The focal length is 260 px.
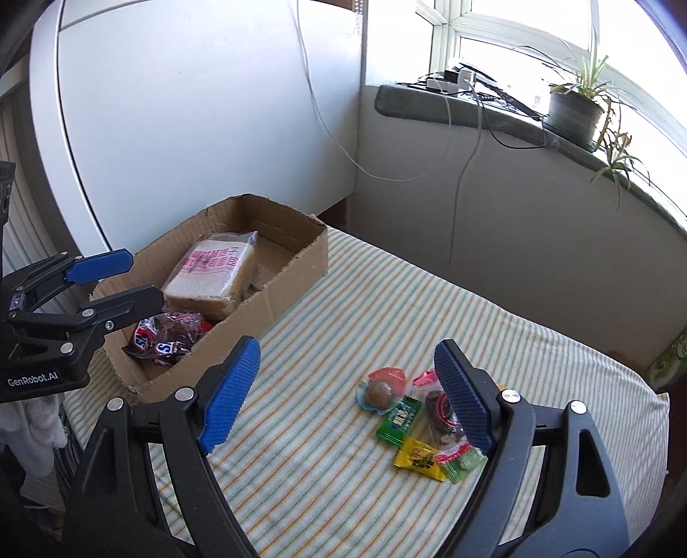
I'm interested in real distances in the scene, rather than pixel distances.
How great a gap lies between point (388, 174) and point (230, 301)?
54.8 cm

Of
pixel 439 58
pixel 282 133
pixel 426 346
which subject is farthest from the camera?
pixel 439 58

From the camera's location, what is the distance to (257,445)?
17.1cm

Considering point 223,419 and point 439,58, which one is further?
point 439,58

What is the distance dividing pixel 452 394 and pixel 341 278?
0.236 m

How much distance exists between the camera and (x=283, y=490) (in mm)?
146

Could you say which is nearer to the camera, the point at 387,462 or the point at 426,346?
the point at 387,462

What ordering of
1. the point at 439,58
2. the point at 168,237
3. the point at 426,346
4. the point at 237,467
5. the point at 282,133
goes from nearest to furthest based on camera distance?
the point at 237,467 < the point at 426,346 < the point at 168,237 < the point at 282,133 < the point at 439,58

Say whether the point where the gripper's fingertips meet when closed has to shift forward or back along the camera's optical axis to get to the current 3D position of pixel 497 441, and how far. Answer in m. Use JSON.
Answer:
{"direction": "back", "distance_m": 0.076}

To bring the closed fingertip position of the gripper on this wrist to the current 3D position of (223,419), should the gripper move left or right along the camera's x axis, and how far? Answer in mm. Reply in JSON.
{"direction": "left", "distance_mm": 40}

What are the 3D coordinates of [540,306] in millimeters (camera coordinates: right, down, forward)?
(511, 92, 551)

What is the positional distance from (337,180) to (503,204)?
0.411 m

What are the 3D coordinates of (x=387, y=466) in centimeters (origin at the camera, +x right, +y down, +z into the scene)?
(3.4, 15.5, 16.6)

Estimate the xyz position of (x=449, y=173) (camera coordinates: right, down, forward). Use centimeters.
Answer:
(23.9, -22.3, 54.3)

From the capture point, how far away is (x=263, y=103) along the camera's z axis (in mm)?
370

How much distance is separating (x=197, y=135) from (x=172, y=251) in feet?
0.563

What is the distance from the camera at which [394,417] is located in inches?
7.53

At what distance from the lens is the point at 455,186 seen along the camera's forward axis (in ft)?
1.809

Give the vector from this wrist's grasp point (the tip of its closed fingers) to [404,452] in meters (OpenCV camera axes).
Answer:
(0.046, 0.107, 0.041)

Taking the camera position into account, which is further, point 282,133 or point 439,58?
point 439,58

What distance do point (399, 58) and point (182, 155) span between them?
67.3 centimetres

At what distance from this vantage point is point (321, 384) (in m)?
0.220

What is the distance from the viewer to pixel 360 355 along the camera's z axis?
0.795 ft

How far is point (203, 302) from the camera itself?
0.225 metres

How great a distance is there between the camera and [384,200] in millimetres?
699

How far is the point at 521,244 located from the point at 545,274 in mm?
100

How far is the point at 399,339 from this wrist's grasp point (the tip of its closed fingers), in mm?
141
